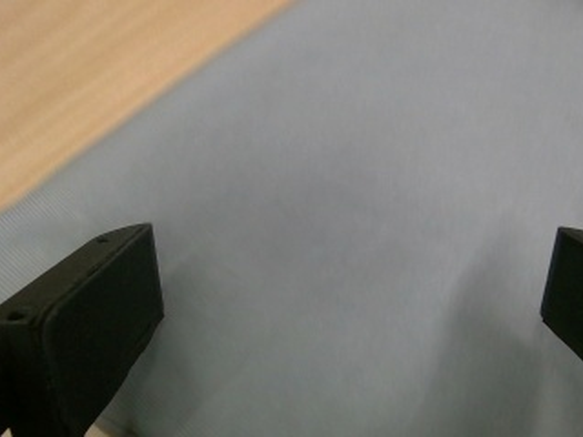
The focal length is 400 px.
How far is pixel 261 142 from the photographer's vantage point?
0.134 metres

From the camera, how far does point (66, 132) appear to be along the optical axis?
133mm

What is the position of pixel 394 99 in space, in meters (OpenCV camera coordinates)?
(0.038, -0.044, 0.145)

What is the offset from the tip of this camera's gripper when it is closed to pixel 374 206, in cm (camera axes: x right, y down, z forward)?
(1.0, -1.1, 1.2)

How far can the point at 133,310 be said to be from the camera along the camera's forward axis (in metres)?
0.081

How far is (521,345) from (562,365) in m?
0.014

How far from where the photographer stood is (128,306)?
0.260 feet

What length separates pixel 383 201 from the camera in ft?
0.414

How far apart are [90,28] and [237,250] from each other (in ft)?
0.360

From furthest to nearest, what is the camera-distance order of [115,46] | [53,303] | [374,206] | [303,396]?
1. [115,46]
2. [374,206]
3. [303,396]
4. [53,303]

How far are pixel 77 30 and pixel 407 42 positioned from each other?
0.424ft

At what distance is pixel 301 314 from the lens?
0.111 m

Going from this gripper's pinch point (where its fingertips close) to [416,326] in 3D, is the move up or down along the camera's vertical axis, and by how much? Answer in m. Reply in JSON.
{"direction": "down", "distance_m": 0.023}

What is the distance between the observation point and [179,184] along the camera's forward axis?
0.126 meters

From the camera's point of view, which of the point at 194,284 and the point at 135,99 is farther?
the point at 135,99

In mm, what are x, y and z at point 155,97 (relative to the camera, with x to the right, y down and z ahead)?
(-48, -43, 142)

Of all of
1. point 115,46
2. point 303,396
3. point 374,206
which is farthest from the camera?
point 115,46

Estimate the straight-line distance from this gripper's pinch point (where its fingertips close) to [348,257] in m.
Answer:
0.007

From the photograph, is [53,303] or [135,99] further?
[135,99]

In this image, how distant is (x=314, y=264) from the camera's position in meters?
0.117

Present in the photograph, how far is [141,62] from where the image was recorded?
14.9 cm

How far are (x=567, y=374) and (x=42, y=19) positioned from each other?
0.210m

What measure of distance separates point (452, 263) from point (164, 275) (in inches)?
3.37

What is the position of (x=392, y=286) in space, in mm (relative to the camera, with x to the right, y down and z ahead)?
(30, 20, 116)

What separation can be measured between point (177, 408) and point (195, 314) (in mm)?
24

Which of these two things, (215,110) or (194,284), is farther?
(215,110)

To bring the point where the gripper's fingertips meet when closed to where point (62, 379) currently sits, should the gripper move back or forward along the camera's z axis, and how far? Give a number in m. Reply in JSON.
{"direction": "back", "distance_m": 0.051}
